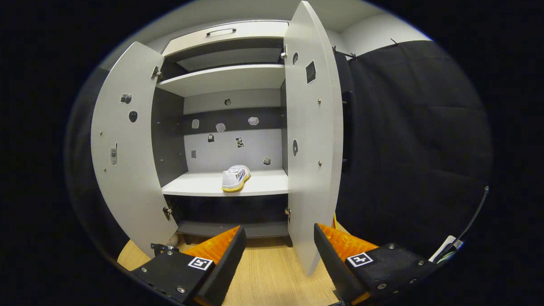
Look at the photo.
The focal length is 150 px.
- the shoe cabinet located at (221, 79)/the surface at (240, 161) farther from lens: the surface at (240, 161)
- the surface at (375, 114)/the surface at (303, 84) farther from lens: the surface at (375, 114)
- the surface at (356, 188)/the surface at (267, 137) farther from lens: the surface at (356, 188)
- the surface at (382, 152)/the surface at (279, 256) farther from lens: the surface at (382, 152)
